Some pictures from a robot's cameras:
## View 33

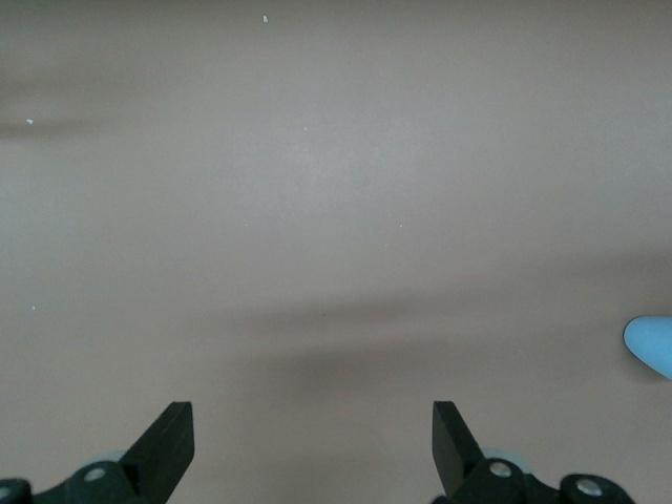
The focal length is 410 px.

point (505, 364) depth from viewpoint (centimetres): 54.5
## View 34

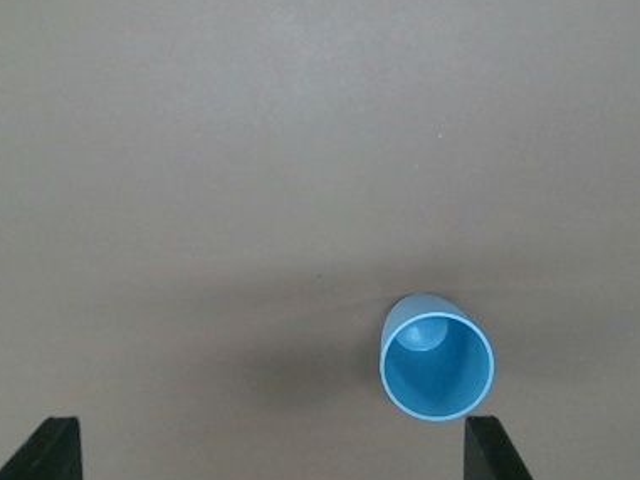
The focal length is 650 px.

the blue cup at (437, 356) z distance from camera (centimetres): 55.2
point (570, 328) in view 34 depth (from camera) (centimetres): 55.7
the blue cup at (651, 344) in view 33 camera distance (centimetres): 48.1
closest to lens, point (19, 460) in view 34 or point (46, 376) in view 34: point (19, 460) in view 34
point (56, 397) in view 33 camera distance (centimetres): 55.5
